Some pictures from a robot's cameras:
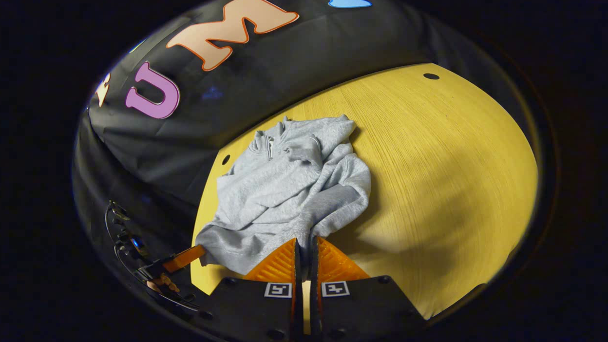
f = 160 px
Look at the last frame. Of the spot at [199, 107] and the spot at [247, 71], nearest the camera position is the spot at [247, 71].
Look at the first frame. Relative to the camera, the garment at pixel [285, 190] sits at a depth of 29.1 cm.
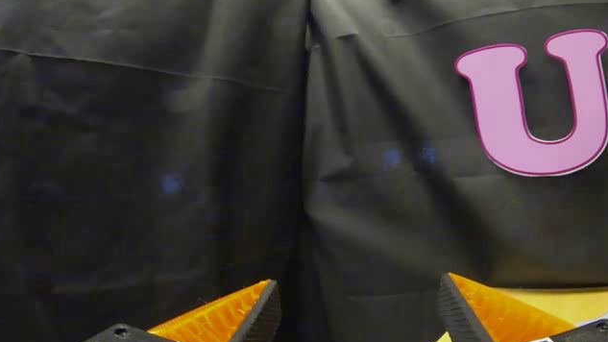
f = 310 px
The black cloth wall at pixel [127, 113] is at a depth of 41.6 cm.
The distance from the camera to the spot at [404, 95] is 66.4 cm.
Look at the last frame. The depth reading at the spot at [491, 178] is 56.1 cm.
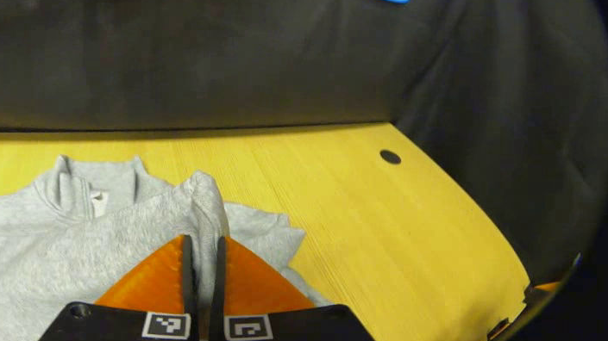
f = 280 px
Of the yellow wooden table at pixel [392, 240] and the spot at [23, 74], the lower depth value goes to the spot at [23, 74].
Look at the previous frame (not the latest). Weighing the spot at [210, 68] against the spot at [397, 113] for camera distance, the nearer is the spot at [210, 68].
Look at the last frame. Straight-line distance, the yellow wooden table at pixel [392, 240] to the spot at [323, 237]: 12.2 cm.
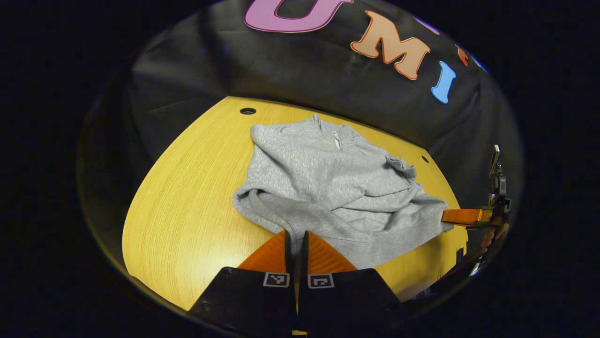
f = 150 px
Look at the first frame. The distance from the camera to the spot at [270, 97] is 49.9 cm.
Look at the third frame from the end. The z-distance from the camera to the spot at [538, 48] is 44.5 cm.
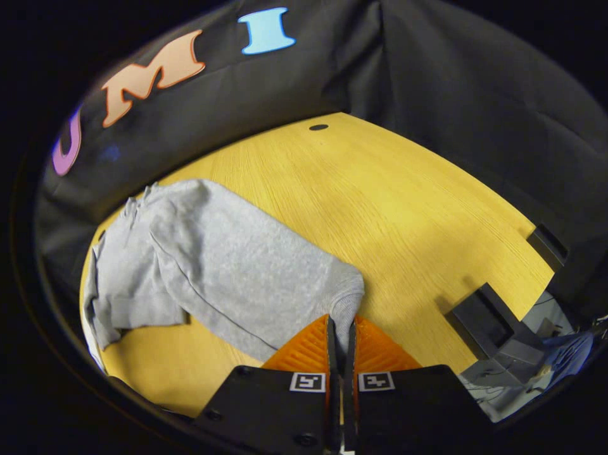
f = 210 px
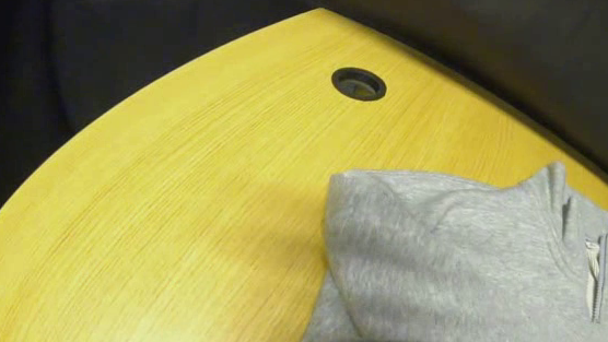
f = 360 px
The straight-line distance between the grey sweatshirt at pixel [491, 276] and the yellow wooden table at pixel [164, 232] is 21.3 cm.
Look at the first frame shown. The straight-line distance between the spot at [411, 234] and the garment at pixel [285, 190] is 23.5 cm.
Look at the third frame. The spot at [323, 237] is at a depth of 38.0 cm.
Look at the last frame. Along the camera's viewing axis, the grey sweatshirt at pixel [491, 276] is 19.5 cm out.
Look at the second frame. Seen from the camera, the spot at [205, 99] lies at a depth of 52.3 cm.
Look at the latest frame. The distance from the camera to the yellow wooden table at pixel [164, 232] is 20.3 cm.
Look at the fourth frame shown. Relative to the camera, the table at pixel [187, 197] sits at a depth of 19.9 cm.
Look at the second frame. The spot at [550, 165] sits 46.0 cm from the camera.
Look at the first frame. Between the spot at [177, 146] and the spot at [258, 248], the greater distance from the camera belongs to the spot at [177, 146].
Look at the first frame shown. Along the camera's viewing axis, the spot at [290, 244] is 12.3 cm out.
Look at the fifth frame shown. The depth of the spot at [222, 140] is 59.4 cm.
